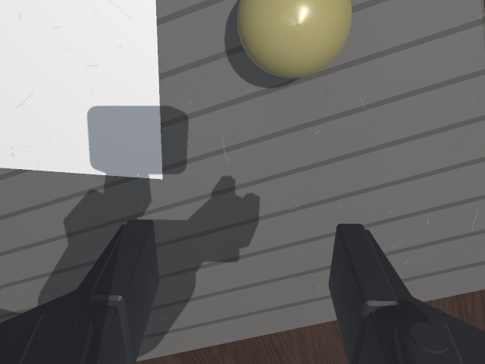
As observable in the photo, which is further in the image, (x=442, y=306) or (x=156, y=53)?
(x=442, y=306)

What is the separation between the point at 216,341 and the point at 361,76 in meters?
0.187

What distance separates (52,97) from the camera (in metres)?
0.193

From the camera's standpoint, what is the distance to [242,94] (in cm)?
18.9

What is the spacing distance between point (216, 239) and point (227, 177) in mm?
40

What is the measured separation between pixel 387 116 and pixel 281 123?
0.050 m

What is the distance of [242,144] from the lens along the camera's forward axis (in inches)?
7.90

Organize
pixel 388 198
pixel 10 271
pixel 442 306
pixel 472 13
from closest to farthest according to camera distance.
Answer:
pixel 472 13
pixel 388 198
pixel 10 271
pixel 442 306

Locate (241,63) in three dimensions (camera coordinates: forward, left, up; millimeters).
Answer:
(182, 1, 54)

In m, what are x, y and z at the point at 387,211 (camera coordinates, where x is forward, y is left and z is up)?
(0.215, -0.077, -0.016)

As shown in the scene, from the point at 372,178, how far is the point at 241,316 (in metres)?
0.120

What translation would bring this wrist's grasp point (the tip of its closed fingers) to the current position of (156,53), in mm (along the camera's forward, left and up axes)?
(100, 39, 72)

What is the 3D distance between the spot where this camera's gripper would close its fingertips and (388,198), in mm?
150

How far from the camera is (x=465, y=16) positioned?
0.170m

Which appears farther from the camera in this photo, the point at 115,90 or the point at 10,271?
the point at 10,271

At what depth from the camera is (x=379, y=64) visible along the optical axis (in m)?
0.180

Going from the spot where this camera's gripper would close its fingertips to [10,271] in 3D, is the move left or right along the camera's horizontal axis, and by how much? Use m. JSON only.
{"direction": "left", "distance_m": 0.141}

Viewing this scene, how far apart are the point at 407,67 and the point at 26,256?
23.0 cm

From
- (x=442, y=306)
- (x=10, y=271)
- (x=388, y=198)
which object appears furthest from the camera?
(x=442, y=306)

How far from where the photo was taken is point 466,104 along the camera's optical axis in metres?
0.187

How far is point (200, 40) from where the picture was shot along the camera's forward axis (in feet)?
0.586

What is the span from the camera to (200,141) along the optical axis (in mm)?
201

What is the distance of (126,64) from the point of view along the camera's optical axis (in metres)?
0.184

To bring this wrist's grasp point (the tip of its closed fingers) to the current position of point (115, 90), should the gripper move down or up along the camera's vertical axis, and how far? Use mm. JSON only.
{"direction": "up", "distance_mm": 57}

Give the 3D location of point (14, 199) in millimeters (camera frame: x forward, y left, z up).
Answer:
(221, 125, -10)

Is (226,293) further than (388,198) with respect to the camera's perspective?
Yes

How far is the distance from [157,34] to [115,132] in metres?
0.053
